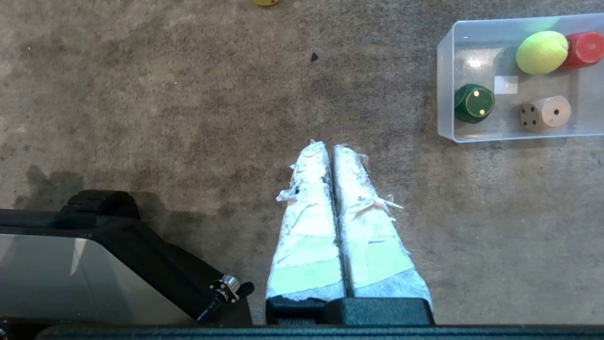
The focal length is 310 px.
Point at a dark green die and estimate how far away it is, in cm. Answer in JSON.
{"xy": [474, 103], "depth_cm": 47.6}
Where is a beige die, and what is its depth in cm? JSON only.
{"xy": [545, 113], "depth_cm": 48.0}
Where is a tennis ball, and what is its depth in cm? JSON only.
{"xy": [541, 52], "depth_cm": 46.9}
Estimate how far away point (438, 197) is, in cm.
54.8
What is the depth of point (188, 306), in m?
0.326
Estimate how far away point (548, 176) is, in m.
0.544
